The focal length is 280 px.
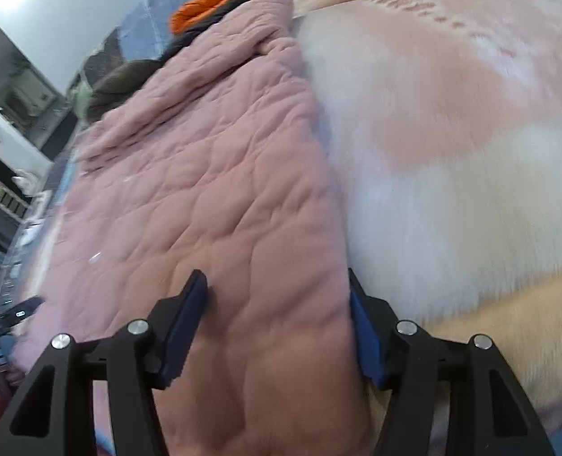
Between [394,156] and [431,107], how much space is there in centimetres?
3.8

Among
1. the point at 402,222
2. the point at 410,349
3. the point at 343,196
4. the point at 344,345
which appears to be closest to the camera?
the point at 410,349

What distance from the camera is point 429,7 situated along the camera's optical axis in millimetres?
159

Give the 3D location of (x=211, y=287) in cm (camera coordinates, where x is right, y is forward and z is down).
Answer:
(-3.2, 12.4, 2.8)

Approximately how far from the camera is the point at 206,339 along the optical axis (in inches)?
4.36

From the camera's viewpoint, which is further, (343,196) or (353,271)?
(343,196)

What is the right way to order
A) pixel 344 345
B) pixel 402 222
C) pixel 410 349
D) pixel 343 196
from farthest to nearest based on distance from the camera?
1. pixel 343 196
2. pixel 402 222
3. pixel 344 345
4. pixel 410 349

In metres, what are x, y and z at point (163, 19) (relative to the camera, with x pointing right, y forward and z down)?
(-0.538, 0.914, -0.950)

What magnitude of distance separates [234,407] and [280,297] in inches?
1.95

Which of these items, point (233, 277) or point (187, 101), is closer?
point (233, 277)

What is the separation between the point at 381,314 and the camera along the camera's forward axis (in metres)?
0.084

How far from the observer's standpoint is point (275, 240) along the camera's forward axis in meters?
0.121

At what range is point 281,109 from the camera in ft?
0.543

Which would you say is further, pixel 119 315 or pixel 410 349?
pixel 119 315

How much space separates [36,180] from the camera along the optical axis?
2.363m

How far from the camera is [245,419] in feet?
0.286

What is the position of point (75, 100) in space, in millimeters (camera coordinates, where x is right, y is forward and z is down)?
(-1357, 1301, -816)

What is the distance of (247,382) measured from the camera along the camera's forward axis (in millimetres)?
95

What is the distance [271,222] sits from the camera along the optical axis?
12.8cm

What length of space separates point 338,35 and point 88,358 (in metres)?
0.299

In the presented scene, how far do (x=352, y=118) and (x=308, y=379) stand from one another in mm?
140

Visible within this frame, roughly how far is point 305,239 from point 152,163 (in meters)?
0.194
